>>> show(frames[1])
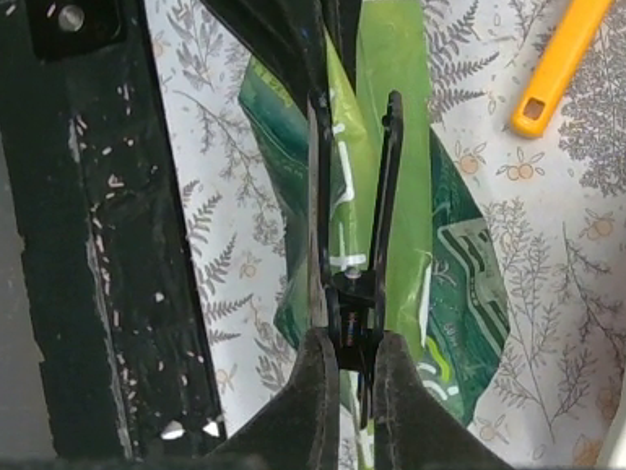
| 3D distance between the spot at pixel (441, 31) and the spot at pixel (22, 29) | 30.9 centimetres. |
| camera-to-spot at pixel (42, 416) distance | 45.6 centimetres. |
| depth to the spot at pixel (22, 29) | 49.7 centimetres. |
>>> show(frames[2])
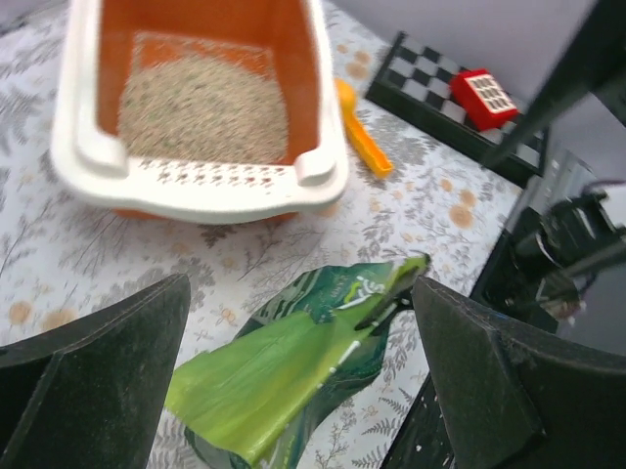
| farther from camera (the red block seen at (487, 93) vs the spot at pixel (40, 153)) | The red block seen at (487, 93). |
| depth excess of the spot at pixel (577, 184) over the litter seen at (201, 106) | 18.0 centimetres. |
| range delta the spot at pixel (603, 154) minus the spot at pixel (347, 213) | 15.1 centimetres. |
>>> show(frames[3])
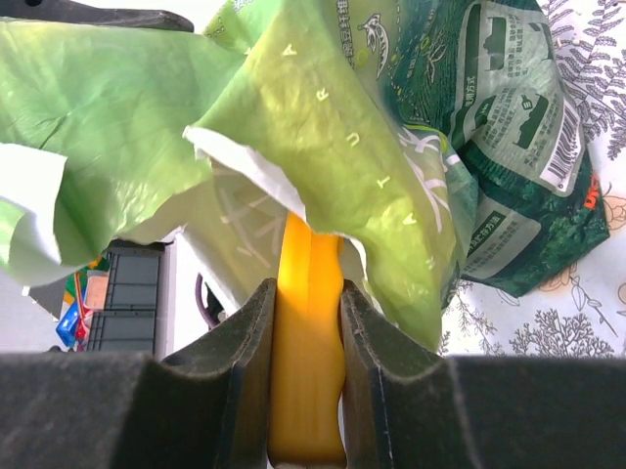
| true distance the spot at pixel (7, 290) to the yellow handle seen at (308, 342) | 312.9 centimetres. |
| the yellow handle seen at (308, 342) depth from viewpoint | 10.9 centimetres. |
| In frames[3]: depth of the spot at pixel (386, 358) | 7.5 centimetres. |
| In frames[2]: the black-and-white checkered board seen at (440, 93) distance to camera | 63.1 centimetres. |
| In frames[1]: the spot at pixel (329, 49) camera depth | 22.7 centimetres. |
